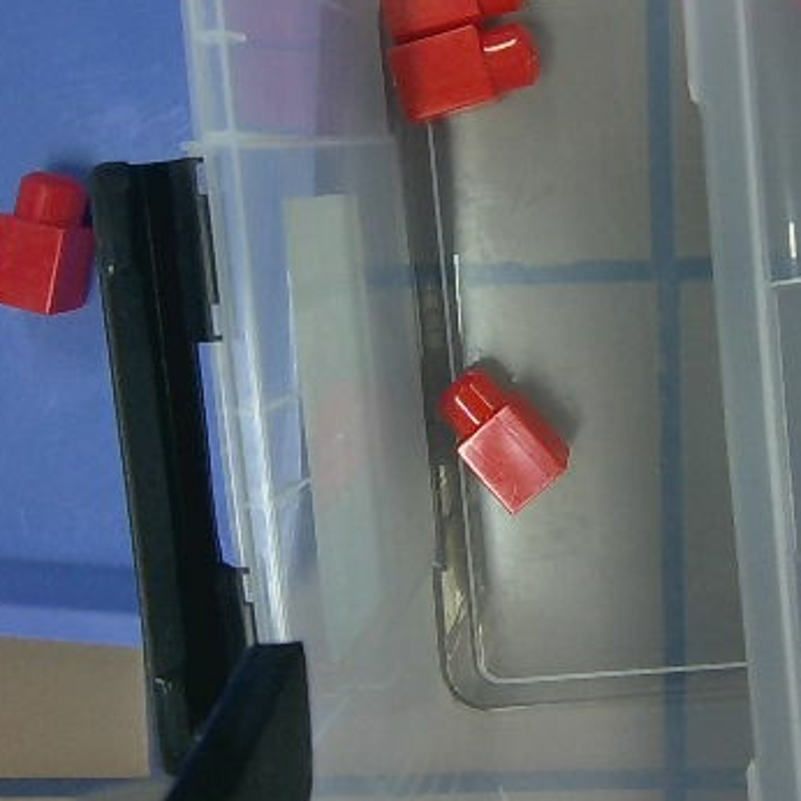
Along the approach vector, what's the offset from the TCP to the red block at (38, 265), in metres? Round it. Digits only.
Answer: 0.29
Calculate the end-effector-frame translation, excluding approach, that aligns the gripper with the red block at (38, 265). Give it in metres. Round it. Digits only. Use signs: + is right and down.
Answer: (-0.22, -0.03)
